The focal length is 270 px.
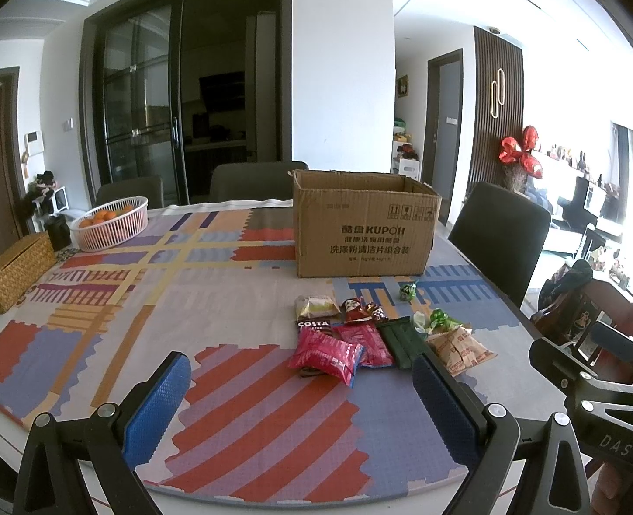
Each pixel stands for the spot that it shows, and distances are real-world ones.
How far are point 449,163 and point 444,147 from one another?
0.838 ft

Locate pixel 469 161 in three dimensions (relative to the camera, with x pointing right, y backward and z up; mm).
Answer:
(1533, -2251, 980)

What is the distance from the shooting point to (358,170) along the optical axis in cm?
155.3

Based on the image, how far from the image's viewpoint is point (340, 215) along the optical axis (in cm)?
38.9

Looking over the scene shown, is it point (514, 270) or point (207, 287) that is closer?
point (207, 287)

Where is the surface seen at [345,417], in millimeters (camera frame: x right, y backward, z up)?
(30, -225, -152)

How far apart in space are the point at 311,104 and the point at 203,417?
5.045 ft

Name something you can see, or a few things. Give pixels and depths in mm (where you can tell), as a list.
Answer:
- open cardboard box [366, 232]: 407 mm
- woven box [14, 278]
- green-wrapped lollipop [408, 291]: 383 mm
- pink packet [326, 359]: 248 mm
- dark green pouch [402, 341]: 301 mm
- Costa packet [314, 326]

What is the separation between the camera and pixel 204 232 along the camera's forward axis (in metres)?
0.612

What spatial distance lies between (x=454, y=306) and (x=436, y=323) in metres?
0.080

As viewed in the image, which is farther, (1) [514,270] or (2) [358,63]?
(2) [358,63]

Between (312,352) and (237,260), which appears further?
(237,260)

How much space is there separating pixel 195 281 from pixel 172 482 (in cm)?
33.0

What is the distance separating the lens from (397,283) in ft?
1.435

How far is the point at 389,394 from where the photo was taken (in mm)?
248

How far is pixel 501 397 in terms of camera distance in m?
0.228

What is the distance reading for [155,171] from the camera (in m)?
1.575

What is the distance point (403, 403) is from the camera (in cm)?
23.7
